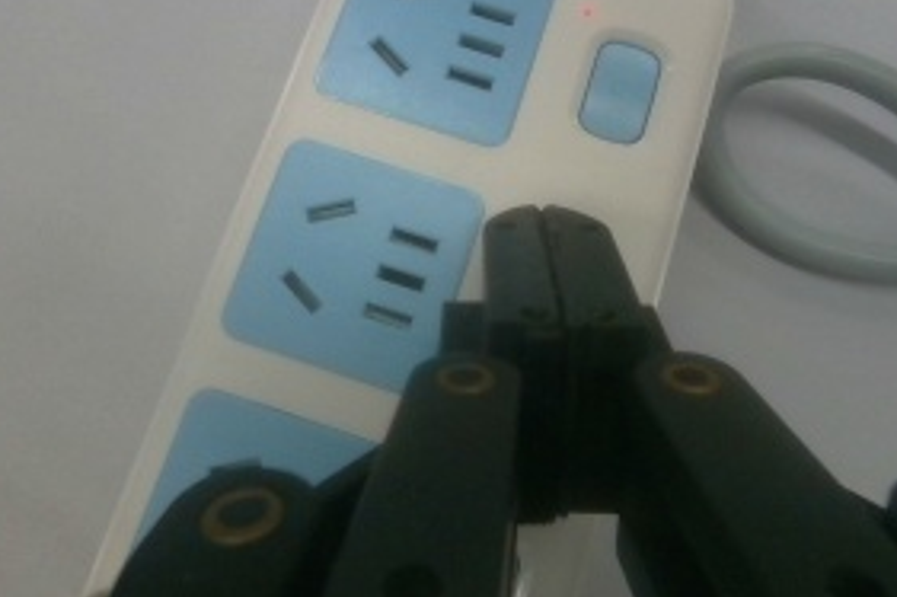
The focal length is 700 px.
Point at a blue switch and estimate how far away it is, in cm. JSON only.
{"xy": [620, 87], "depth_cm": 11.9}
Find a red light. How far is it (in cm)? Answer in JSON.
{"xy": [585, 11], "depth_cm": 12.2}
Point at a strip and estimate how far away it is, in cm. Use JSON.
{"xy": [636, 189], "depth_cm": 11.6}
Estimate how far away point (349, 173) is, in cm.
11.4
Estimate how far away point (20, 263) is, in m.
0.14
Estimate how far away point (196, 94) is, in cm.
14.7
